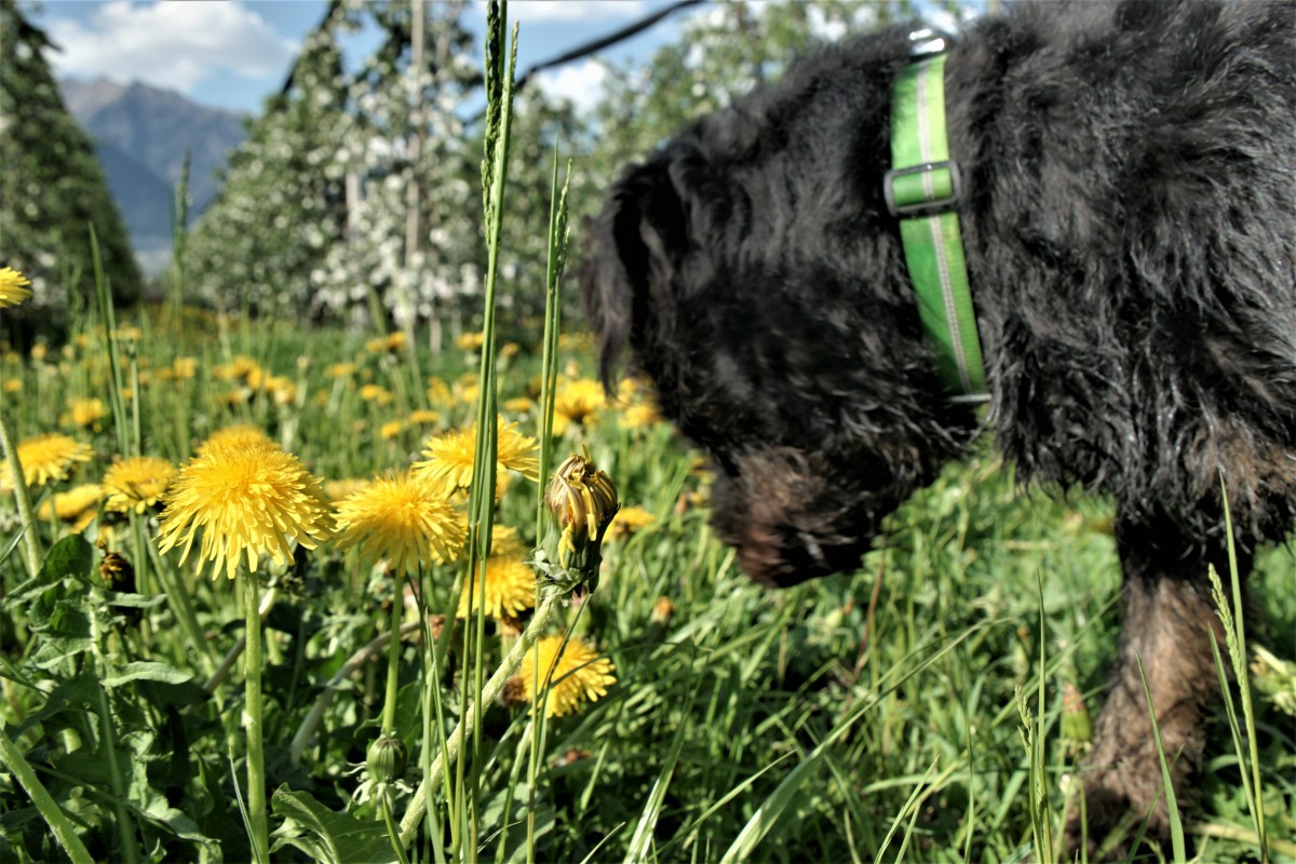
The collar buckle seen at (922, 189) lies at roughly 0.52 m from the camera.
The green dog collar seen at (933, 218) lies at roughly 0.53 m from the camera.
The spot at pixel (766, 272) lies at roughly 0.58 m from the camera.
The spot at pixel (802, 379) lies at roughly 0.58 m from the camera.
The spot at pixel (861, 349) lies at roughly 0.56 m from the camera.
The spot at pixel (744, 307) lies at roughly 0.58 m from the camera.
